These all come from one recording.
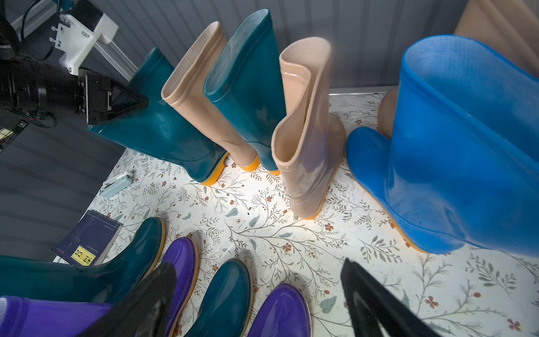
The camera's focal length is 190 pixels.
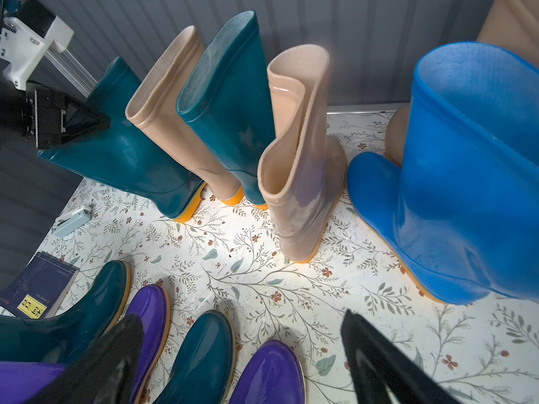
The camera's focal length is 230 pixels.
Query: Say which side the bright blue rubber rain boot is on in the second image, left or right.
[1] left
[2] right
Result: 2
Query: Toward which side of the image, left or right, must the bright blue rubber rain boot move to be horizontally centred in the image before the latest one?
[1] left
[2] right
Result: 1
